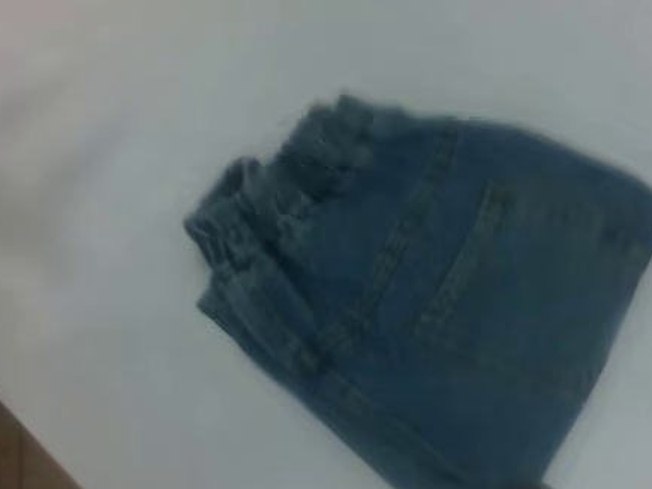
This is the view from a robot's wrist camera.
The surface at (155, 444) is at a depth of 57.6cm.
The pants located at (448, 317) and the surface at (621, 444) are 13.3cm apart.
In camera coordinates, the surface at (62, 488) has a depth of 56.8cm.
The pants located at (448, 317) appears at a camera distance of 58.6cm.
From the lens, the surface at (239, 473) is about 56.4cm away.
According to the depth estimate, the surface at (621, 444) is 55.8cm from the camera.
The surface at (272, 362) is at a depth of 58.2cm.
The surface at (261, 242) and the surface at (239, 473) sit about 15.0cm from each other.
